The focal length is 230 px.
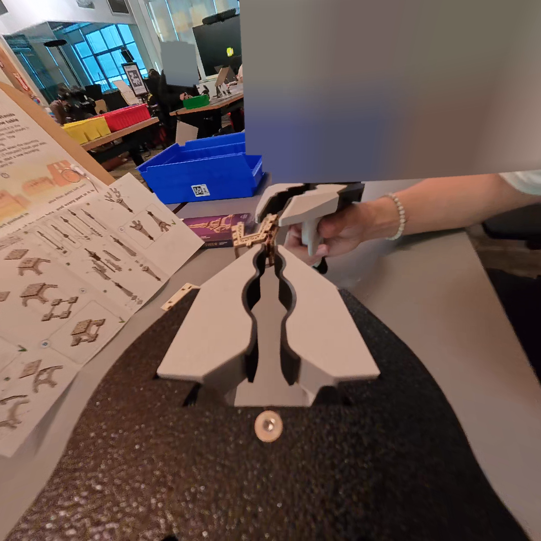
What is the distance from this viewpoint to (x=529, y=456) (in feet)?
0.524

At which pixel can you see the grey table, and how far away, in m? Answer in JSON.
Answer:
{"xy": [424, 307], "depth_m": 0.258}

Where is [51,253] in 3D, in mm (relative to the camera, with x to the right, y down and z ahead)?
(-276, -22, 285)

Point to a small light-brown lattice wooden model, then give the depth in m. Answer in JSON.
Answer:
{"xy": [252, 236], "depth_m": 0.148}

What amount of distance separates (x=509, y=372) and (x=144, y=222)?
1.578 feet

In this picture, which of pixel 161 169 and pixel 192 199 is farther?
pixel 192 199

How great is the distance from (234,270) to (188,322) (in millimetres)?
35

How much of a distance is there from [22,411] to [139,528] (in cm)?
30.3

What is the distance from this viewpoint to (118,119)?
1.697m

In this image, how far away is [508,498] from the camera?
0.148 m

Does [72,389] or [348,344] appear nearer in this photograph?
[348,344]

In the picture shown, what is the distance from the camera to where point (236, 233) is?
0.150 meters

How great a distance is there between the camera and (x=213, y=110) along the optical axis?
303.9 cm

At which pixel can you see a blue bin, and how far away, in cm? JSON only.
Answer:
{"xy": [202, 172], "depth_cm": 52.5}

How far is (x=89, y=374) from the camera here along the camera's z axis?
0.273 metres

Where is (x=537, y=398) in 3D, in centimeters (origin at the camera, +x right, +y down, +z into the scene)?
(21.4, 10.3, 18.2)

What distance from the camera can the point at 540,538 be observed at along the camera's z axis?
135mm

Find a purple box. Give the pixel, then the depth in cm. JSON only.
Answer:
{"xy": [216, 230], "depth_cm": 43.4}

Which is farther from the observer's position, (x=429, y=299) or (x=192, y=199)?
(x=192, y=199)

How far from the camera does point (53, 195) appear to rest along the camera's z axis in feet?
1.062

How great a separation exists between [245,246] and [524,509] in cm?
24.3
